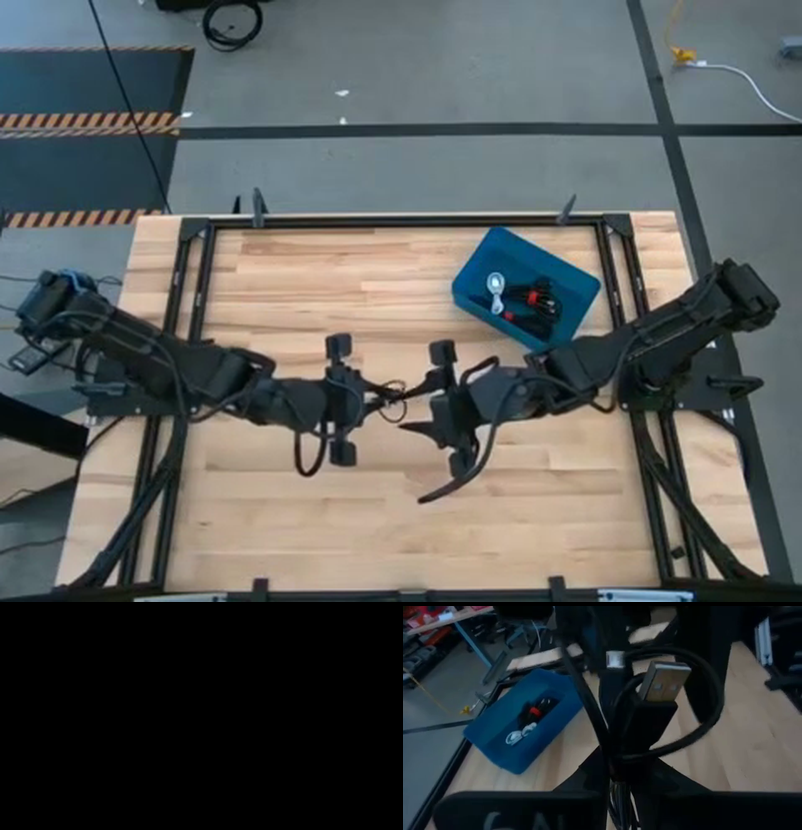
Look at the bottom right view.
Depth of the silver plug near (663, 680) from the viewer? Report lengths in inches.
2.8
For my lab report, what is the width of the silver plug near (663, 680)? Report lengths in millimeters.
14
